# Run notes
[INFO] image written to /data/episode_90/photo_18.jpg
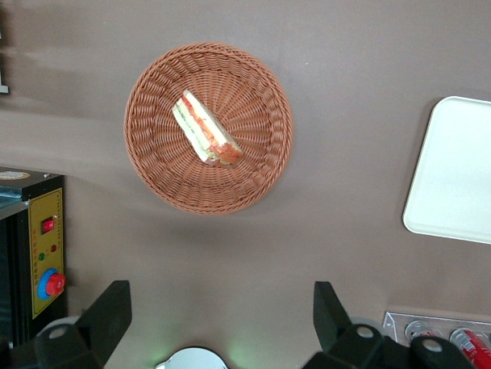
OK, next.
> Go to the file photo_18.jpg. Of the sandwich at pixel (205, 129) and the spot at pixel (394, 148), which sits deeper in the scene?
The spot at pixel (394, 148).
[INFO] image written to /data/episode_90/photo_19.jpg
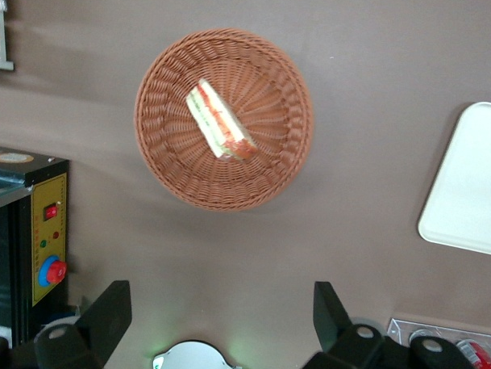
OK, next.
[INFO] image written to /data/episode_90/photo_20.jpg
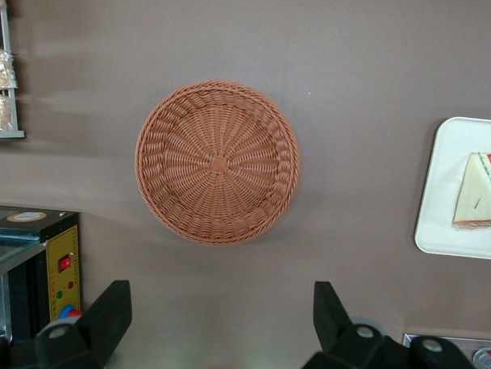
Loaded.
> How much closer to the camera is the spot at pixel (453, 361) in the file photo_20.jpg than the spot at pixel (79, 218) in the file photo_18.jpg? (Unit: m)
0.549 metres.
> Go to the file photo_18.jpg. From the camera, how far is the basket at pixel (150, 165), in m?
~0.576 metres.
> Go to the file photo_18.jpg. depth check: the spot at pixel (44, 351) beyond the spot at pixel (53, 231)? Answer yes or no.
No.
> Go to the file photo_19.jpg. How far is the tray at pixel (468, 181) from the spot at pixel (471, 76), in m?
~0.185 metres.
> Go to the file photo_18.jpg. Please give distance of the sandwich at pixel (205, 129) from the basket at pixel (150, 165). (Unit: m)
~0.153 metres.
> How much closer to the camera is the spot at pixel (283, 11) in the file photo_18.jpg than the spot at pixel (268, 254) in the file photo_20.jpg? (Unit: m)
0.093 metres.
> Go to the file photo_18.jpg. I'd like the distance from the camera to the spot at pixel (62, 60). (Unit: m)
~0.570 metres.
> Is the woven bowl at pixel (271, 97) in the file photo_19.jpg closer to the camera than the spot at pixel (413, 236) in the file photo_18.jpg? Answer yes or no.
Yes.
